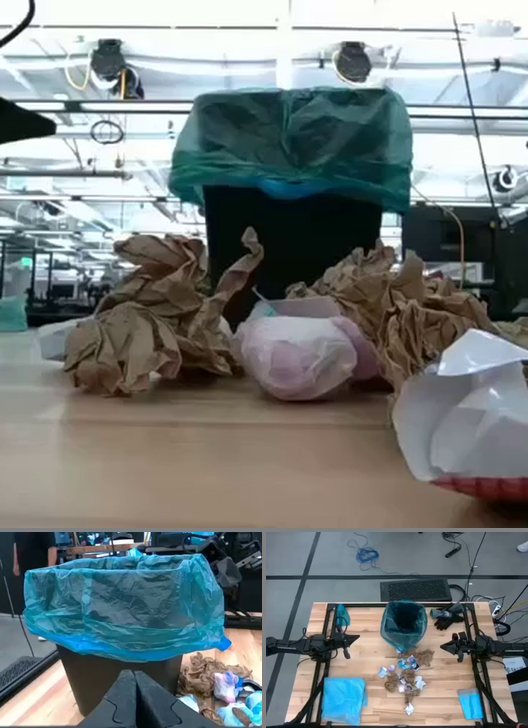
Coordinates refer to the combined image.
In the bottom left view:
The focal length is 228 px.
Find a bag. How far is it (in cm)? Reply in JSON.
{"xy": [122, 603], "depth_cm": 21.2}
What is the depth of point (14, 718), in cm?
36.1
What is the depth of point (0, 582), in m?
3.285
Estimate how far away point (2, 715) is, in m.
0.372
